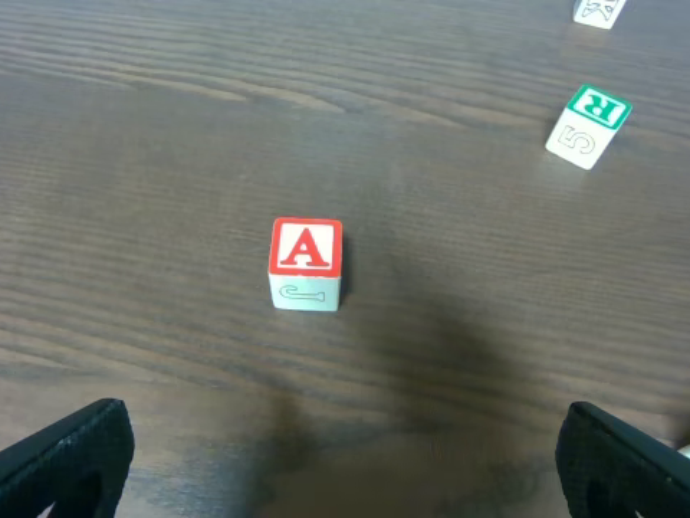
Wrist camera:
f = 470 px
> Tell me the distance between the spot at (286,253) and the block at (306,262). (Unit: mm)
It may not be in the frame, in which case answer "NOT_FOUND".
9 millimetres
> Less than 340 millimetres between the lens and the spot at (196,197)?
Yes
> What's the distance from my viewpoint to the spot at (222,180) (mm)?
256 millimetres
